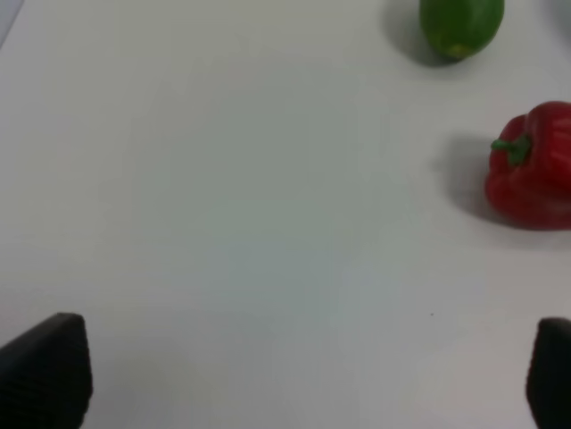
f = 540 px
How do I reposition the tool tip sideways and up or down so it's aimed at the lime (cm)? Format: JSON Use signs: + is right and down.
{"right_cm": 13.1, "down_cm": -4.5}
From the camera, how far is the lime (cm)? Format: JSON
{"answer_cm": 42.8}
